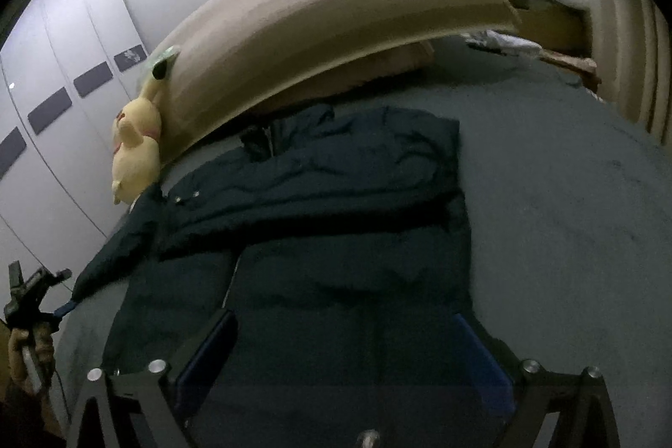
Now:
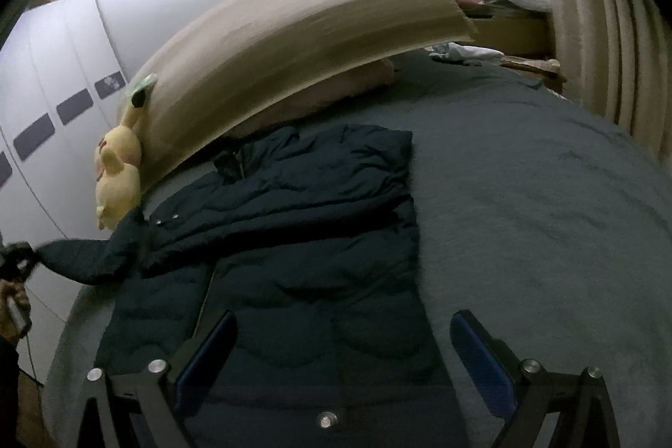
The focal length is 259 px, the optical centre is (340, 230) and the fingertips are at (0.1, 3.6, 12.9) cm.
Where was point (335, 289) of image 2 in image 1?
[379, 289]
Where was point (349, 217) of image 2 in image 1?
[397, 209]
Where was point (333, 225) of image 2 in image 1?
[379, 217]
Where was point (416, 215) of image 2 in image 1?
[468, 213]
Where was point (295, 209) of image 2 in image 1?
[334, 196]
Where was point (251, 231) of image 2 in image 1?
[284, 218]
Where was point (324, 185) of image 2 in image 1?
[367, 172]
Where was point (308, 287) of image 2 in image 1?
[347, 285]
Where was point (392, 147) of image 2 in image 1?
[440, 135]
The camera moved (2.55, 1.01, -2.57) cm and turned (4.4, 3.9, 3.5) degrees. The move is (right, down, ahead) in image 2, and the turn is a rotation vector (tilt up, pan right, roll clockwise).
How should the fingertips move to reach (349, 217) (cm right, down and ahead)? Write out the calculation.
Match in image 1: (397, 209)
Lens distortion: small
With the camera's turn undone = (397, 209) rotated by (-4.4, -3.9, -3.5) degrees = (378, 226)
Parallax in x = 378 - 349 = 29 px
Pixels from centre = 378 - 340 = 38 px
Depth = (focal length · move right - pixels from centre · move ahead) / parallax = (259 · 2.55 - 38 · (-2.57)) / 29 = (660.45 - (-97.66)) / 29 = 758.11 / 29 = 26.1 cm
Right of the camera = (x - centre x) · depth / focal length = (349 - 340) · 26.1 / 259 = 0.9 cm
Down from the camera = (y - centre y) · depth / focal length = (217 - 230) · 26.1 / 259 = -1.3 cm
Offset = (right, down, depth) - fingertips = (0.9, -1.3, 26.1) - (0.1, 3.6, 12.9) = (0.8, -4.9, 13.2) cm
Between the fingers? no
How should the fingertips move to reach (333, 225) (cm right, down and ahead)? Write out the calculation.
Match in image 1: (379, 217)
Lens distortion: small
With the camera's turn undone = (379, 217) rotated by (-4.4, -3.9, -3.5) degrees = (361, 235)
Parallax in x = 361 - 333 = 28 px
Pixels from centre = 361 - 340 = 21 px
Depth = (focal length · move right - pixels from centre · move ahead) / parallax = (259 · 2.55 - 21 · (-2.57)) / 28 = (660.45 - (-53.97)) / 28 = 714.42 / 28 = 25.5 cm
Right of the camera = (x - centre x) · depth / focal length = (333 - 340) · 25.5 / 259 = -0.7 cm
Down from the camera = (y - centre y) · depth / focal length = (225 - 230) · 25.5 / 259 = -0.5 cm
Offset = (right, down, depth) - fingertips = (-0.7, -0.5, 25.5) - (0.1, 3.6, 12.9) = (-0.8, -4.1, 12.6) cm
Between the fingers? no
